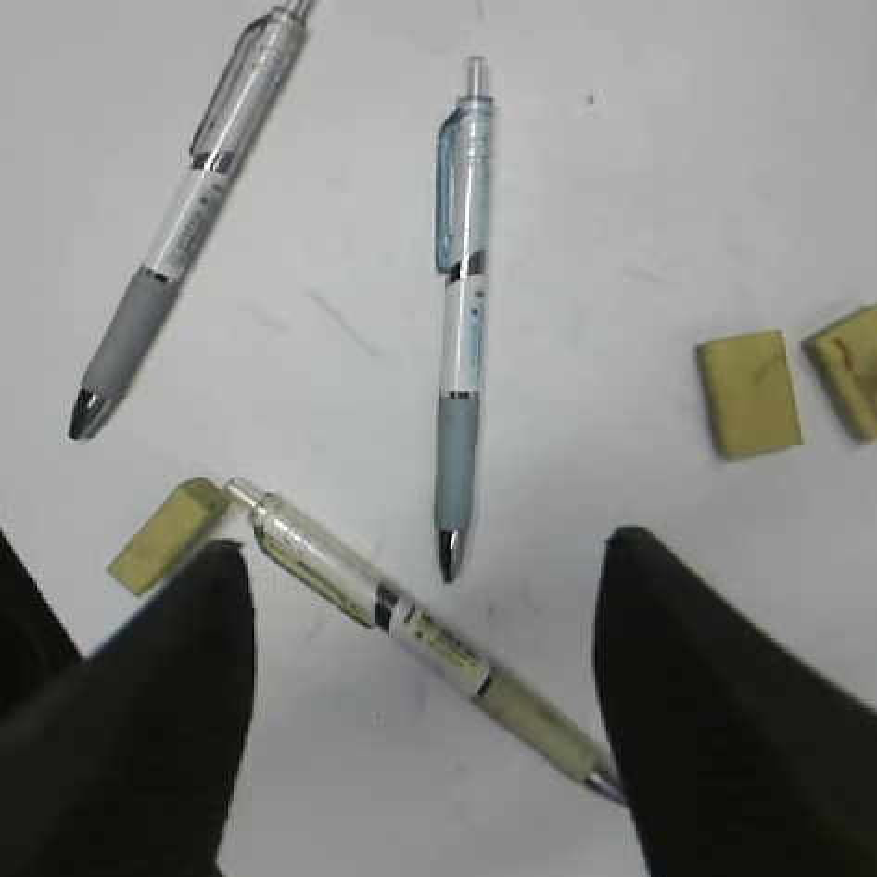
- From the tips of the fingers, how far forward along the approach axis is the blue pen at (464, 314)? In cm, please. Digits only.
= 14.4
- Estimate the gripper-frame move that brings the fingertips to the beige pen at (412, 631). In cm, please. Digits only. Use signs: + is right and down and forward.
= (-0.2, 9.2, 11.1)
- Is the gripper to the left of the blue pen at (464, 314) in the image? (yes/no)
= Yes.
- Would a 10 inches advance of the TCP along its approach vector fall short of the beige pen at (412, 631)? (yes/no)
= No.
